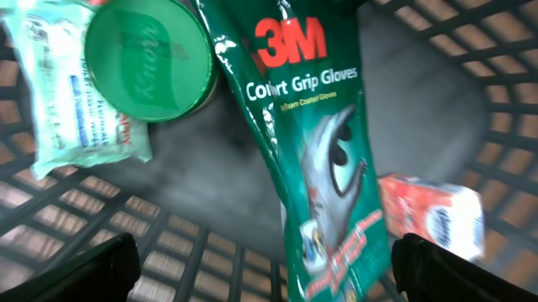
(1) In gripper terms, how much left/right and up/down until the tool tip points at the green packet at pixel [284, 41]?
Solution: Right 0.010 meters / up 0.059 meters
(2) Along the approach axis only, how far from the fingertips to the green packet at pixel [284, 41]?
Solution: About 0.116 meters
